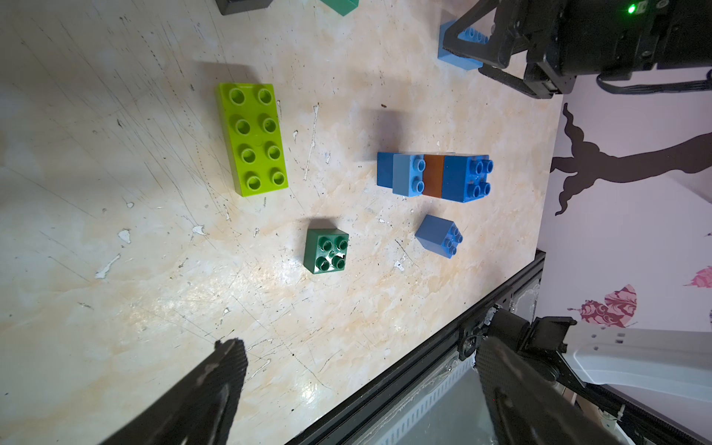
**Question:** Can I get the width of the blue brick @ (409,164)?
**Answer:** Roughly 2.4 centimeters.

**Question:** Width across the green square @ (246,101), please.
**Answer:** Roughly 3.3 centimeters.

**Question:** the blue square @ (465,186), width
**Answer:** Roughly 3.4 centimeters.

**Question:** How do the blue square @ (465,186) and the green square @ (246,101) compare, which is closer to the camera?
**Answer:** The green square.

